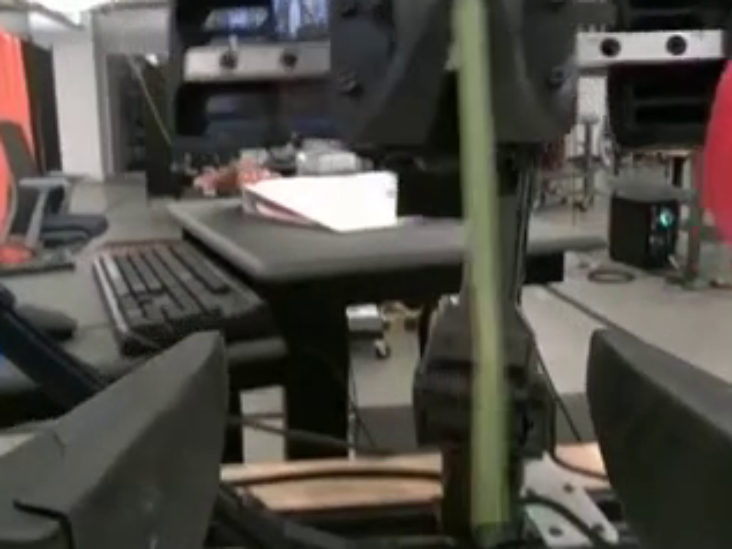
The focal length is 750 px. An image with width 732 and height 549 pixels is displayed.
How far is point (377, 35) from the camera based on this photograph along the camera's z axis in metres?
0.226

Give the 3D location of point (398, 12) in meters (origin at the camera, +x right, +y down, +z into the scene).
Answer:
(0.009, -0.075, 0.210)

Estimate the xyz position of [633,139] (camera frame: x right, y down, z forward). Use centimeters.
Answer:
(8.9, -4.6, 25.1)

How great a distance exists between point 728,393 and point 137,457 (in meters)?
0.064

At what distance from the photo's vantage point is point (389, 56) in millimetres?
222

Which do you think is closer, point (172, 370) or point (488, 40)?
point (172, 370)

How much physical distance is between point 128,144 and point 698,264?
11.984ft

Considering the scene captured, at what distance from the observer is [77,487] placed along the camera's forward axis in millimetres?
62

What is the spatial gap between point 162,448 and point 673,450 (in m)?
0.056

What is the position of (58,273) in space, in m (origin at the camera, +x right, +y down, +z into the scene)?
(-0.450, -0.002, 1.074)

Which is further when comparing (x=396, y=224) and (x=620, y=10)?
(x=396, y=224)

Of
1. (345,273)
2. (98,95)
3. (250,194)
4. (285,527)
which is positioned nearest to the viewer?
(285,527)

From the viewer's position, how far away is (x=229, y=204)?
120.2 cm

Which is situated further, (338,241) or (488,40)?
(338,241)

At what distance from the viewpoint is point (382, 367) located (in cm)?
328.7

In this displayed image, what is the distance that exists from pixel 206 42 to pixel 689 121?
16.3 centimetres

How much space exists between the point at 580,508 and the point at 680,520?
49.5 cm

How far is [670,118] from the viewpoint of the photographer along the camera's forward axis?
9.78 inches

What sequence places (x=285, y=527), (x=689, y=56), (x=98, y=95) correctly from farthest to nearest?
(x=98, y=95) → (x=285, y=527) → (x=689, y=56)

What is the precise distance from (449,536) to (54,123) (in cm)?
473.9

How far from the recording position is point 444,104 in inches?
8.31

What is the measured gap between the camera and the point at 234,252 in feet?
2.889

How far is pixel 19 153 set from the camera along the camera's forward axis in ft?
12.365
